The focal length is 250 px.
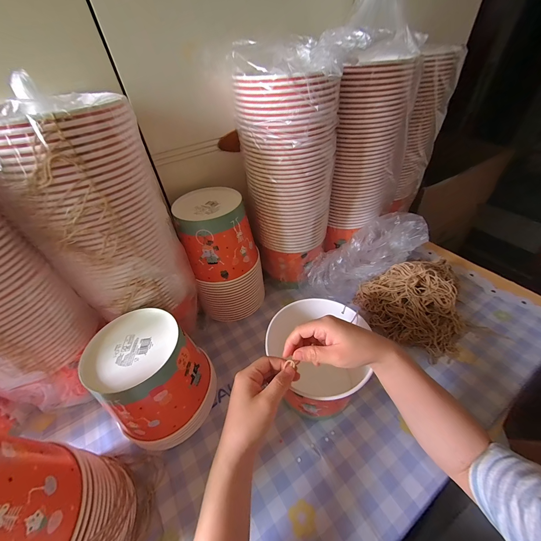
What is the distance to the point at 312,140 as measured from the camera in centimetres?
39.0

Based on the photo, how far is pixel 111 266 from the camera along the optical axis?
0.339 meters

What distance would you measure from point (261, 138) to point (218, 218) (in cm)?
15.1

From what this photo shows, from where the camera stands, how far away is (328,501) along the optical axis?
345 mm

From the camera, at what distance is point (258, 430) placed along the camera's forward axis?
0.260m

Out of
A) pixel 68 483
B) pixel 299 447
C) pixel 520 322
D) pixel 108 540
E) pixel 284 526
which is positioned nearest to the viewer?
pixel 68 483

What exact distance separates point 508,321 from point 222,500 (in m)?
0.646

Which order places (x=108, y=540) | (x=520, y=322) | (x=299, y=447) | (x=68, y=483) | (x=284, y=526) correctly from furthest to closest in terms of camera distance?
(x=520, y=322) > (x=299, y=447) > (x=284, y=526) > (x=108, y=540) > (x=68, y=483)

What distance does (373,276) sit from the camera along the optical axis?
1.886ft

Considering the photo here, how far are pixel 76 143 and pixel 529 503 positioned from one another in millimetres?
576

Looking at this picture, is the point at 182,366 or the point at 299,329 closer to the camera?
the point at 299,329

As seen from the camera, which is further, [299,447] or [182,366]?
[299,447]

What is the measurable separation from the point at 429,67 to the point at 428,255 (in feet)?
1.438

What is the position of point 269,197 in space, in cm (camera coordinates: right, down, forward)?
(-0.2, -13.4, 45.9)

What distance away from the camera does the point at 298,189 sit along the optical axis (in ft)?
1.450

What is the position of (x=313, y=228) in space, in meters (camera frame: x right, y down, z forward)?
(0.089, -0.086, 0.512)

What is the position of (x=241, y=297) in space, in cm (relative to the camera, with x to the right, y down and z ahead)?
(-6.5, 6.1, 55.8)

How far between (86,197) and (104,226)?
41 mm

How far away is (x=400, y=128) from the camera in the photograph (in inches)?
18.24

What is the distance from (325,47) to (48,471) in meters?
0.563

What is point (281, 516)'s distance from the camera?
0.338 metres

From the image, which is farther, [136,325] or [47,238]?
[136,325]

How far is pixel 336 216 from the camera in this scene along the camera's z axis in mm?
573
